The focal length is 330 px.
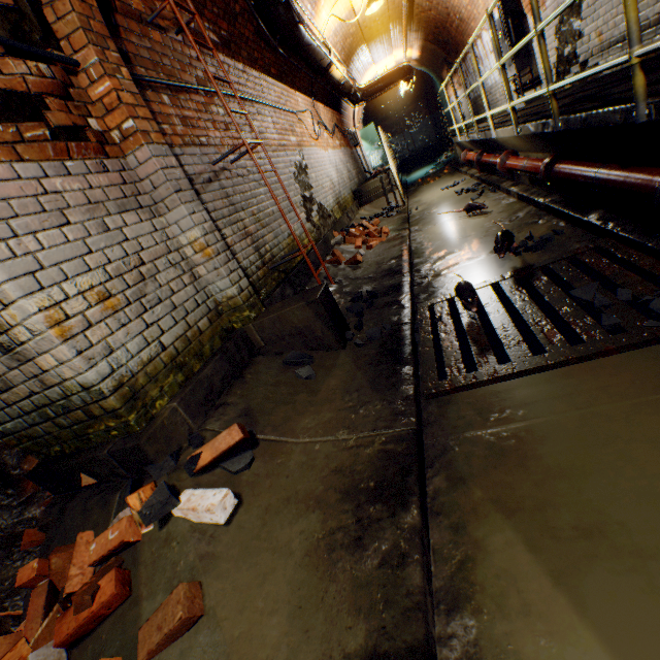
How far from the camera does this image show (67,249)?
1911mm

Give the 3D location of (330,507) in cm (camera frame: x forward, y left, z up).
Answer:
(156, 0, -84)

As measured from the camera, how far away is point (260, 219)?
4203 mm

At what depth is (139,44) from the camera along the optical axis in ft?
9.66

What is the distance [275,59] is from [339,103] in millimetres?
6916

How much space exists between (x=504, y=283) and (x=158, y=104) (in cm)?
352

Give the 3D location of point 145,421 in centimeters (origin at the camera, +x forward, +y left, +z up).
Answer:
(201, 112, -56)

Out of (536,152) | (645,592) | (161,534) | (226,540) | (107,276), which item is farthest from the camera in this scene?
(536,152)

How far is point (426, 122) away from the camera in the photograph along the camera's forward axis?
2156cm

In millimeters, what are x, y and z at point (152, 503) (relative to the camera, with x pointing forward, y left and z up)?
(1555, 838, -819)

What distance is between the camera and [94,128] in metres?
2.32

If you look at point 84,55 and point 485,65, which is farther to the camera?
point 485,65

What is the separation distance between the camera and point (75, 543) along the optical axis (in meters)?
1.88

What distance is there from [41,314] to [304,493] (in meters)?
1.63

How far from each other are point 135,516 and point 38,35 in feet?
9.77

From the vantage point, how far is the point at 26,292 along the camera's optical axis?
5.45 feet

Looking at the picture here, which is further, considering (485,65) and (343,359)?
(485,65)

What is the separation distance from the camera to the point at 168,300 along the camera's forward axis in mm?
2459

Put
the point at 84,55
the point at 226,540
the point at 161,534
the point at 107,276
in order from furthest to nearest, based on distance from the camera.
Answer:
the point at 84,55, the point at 107,276, the point at 161,534, the point at 226,540

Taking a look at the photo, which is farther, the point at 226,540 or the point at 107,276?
the point at 107,276

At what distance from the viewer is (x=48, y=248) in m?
1.82

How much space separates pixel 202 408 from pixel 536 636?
2017mm

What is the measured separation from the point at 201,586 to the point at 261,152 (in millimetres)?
5132
